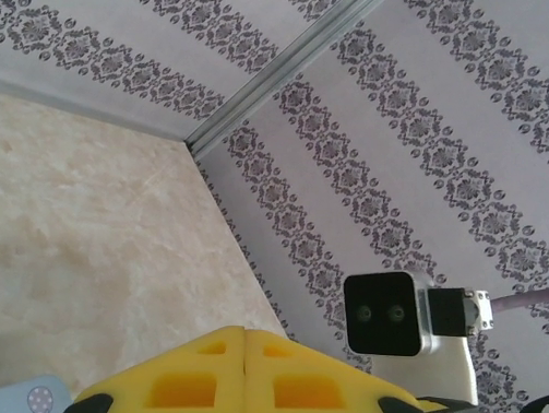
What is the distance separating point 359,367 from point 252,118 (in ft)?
1.567

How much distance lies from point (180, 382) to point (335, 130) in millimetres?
708

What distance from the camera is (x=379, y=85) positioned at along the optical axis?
0.719 m

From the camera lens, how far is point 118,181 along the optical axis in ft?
1.839

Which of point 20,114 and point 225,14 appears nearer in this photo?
point 20,114

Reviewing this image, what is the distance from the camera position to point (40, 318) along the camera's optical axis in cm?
35.8

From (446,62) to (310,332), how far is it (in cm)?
48.8

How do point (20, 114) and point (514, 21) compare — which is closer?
point (20, 114)

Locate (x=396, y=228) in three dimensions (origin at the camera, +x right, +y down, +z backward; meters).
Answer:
(0.192, 0.035, -0.697)

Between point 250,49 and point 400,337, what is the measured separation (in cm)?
61.1

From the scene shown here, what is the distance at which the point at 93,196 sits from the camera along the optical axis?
1.651 ft

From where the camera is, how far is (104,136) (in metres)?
0.592

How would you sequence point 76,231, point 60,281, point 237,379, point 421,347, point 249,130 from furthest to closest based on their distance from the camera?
point 249,130
point 76,231
point 60,281
point 421,347
point 237,379

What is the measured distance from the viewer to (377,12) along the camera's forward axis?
726 millimetres

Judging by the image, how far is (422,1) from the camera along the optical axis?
0.693m

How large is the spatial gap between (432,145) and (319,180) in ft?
0.625

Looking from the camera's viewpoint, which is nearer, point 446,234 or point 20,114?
point 20,114

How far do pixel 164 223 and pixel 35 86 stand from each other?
0.819 feet

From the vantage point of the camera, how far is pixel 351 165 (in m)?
0.734

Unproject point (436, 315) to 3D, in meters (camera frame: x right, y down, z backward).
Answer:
(0.078, 0.053, -0.216)

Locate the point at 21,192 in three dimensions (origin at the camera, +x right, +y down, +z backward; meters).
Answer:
(-0.257, -0.014, -0.416)

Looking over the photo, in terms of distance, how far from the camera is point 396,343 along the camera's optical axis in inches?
8.58

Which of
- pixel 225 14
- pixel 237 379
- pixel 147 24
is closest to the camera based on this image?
pixel 237 379
